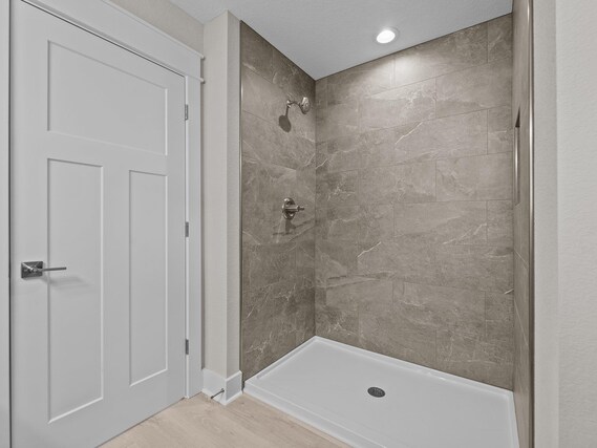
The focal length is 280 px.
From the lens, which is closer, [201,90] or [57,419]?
[57,419]

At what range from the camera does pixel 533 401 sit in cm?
92

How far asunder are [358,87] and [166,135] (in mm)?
1571

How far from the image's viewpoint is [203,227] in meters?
1.85

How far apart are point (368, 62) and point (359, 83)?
0.56 ft

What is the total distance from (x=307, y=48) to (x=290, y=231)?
1397 mm

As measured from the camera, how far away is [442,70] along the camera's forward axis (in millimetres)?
1941

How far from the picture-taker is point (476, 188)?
1809mm

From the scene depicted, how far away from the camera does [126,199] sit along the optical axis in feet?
4.83

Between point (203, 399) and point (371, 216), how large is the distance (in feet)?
5.67

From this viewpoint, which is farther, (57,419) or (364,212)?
(364,212)

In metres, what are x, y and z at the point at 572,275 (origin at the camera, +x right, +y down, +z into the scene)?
(0.63, 0.12, 0.63)

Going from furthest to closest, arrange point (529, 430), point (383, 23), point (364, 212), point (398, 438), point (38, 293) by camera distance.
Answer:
point (364, 212)
point (383, 23)
point (398, 438)
point (38, 293)
point (529, 430)

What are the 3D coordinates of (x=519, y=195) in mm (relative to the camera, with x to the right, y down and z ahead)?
(1056, -135, 1304)

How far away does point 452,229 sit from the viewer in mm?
1899

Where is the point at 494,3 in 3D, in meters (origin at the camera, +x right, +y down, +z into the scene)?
(1.17, -1.31, 1.63)

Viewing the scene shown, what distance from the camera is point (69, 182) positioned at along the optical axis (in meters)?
1.29

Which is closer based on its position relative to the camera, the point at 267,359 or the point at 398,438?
the point at 398,438

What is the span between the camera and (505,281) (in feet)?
5.68

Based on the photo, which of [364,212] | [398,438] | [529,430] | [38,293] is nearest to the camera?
[529,430]

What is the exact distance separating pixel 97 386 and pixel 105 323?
0.30 meters

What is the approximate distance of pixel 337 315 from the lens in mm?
2440

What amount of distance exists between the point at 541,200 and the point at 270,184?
1578 millimetres
